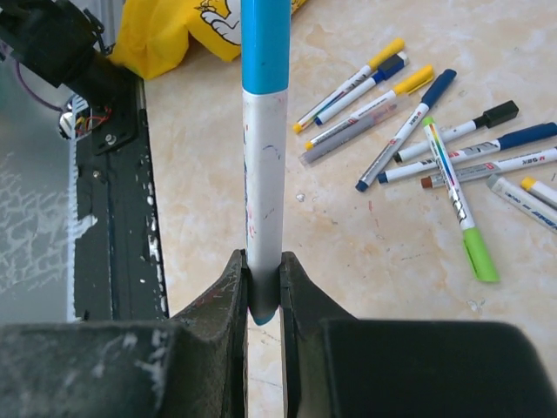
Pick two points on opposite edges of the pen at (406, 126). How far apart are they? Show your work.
Physical size ≈ 14.2 cm
Edges: (358, 190), (452, 69)
Size in pixels = √((452 − 358)² + (190 − 69)²) = 153 px
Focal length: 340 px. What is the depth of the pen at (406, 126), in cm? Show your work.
Distance = focal length × physical size ÷ size in pixels = 340 × 14.2 ÷ 153 = 31.6 cm
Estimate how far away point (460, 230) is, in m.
0.274
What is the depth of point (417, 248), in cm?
28.1
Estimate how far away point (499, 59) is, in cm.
31.0
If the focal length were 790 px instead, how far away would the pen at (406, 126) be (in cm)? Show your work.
Distance = focal length × physical size ÷ size in pixels = 790 × 14.2 ÷ 153 = 73.3 cm
